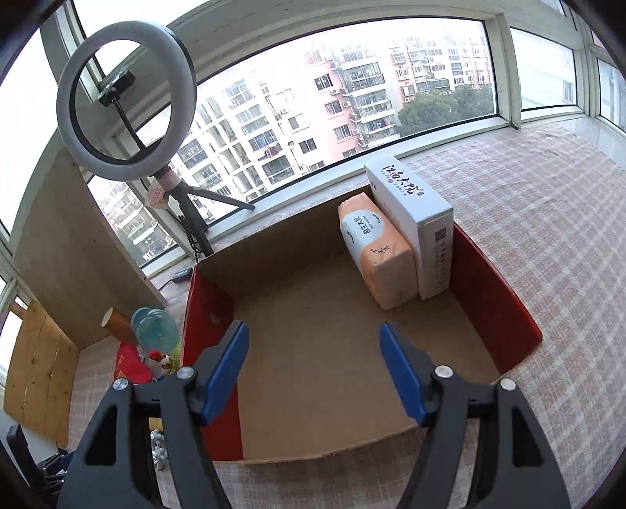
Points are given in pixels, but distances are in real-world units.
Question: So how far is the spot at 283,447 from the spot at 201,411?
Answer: 0.203 m.

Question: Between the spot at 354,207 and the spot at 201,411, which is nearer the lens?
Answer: The spot at 201,411.

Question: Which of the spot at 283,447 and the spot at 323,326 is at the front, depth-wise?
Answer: The spot at 283,447.

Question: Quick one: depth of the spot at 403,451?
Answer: 0.157 m.

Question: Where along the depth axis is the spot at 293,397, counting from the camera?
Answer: 0.233 m.

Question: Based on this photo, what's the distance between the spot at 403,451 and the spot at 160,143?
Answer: 0.448 m.

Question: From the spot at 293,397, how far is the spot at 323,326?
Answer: 0.092 m.

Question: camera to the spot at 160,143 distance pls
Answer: 0.247 m.

